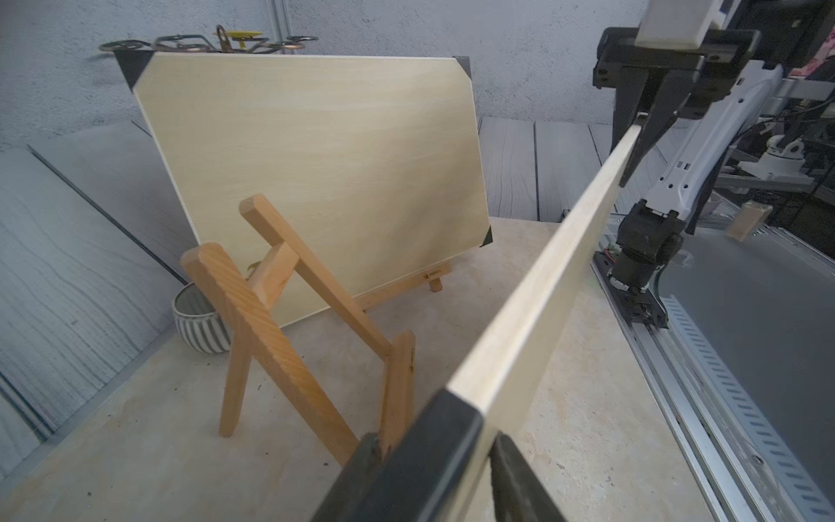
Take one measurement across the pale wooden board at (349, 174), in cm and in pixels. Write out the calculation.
Real size ≈ 43.4 cm
Edges: (170, 172), (482, 177)
Size in pixels = √((482 - 170)² + (177 - 172)²) = 312 px
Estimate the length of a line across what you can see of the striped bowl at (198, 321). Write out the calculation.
Real size ≈ 9.4 cm
Edges: (176, 295), (221, 352)
Size in pixels = √((221 - 176)² + (352 - 295)²) = 73 px
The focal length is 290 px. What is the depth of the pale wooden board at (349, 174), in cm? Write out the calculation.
Distance from the camera = focal length · real size / size in pixels = 290 · 43.4 / 312 = 40.3 cm
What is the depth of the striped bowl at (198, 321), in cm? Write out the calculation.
Distance from the camera = focal length · real size / size in pixels = 290 · 9.4 / 73 = 37.3 cm
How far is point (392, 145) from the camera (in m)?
0.413
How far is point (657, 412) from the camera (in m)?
0.359
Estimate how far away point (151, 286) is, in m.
0.430
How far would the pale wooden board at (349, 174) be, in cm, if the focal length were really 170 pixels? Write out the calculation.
Distance from the camera = focal length · real size / size in pixels = 170 · 43.4 / 312 = 23.6 cm
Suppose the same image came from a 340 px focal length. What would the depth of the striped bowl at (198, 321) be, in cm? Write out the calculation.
Distance from the camera = focal length · real size / size in pixels = 340 · 9.4 / 73 = 43.8 cm
